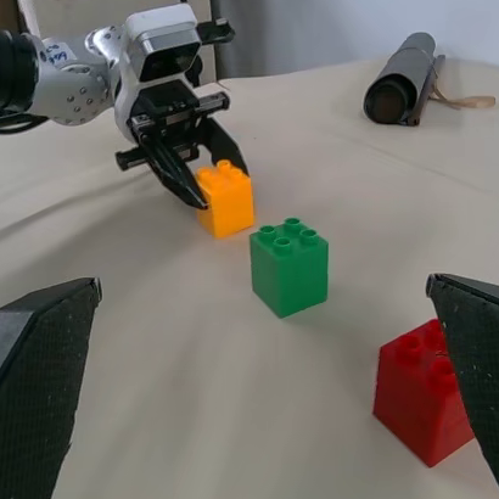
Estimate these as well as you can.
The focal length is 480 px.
1. To get to the green cube at 290,254, must the red cube at 419,407 move right or left in the picture?
a. left
b. right
a
2. Given a maximum jaw aperture of 5.4 centimetres, is the green cube at 290,254 narrow enough to be grasped between the jaws?
a. No
b. Yes
b
3. Starting from the green cube at 290,254, which way in the image do you go to reach the red cube at 419,407: up or down?
a. up
b. down
b
